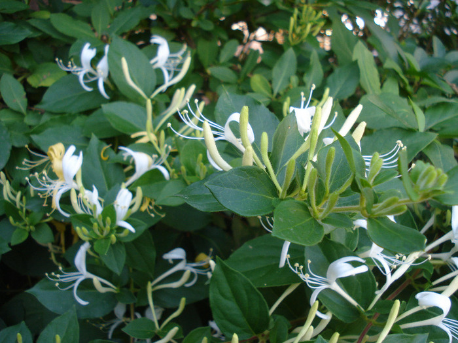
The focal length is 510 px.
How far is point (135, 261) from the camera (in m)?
0.35
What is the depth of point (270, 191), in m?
0.24
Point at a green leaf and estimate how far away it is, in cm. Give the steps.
Location: (69, 302)
Edge pixels: (27, 291), (114, 306)
Apparent size = sqrt((114 - 27)**2 + (306 - 291)**2) = 88 px
Physical size ~ 5.9 cm
Depth = focal length * physical size / apparent size = 510 * 5.9 / 88 = 34.2 cm
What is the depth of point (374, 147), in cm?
32.3
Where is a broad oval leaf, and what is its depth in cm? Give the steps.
Location: (237, 303)
Edge pixels: (216, 259), (254, 334)
Apparent size = sqrt((254 - 216)**2 + (334 - 259)**2) = 84 px
Physical size ~ 4.6 cm
Depth = focal length * physical size / apparent size = 510 * 4.6 / 84 = 27.9 cm
